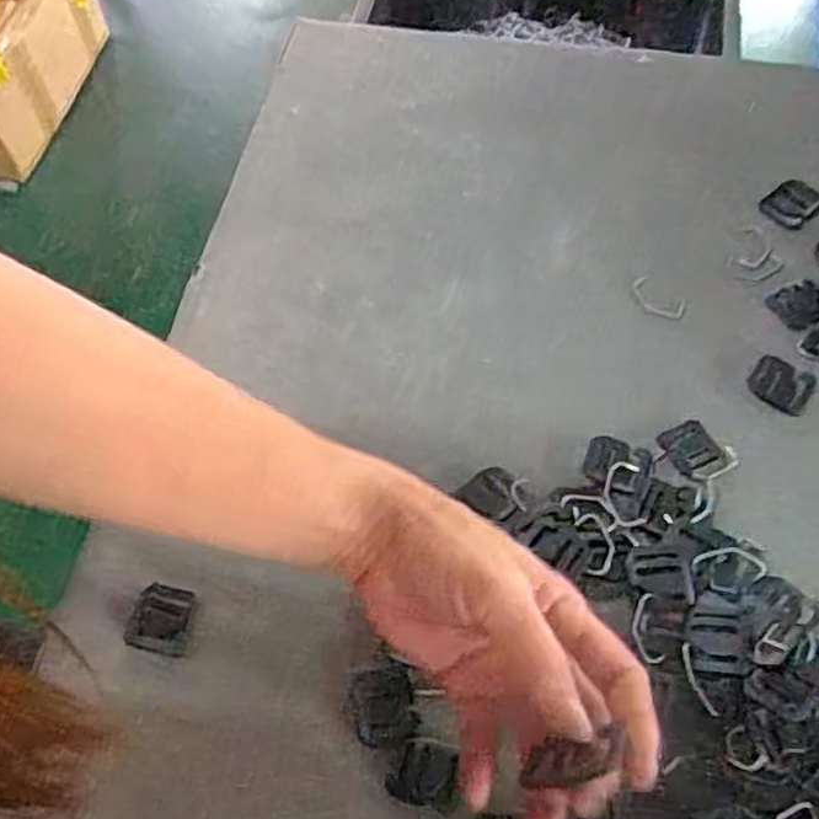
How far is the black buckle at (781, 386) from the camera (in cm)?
48.7
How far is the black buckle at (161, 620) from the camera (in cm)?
43.0
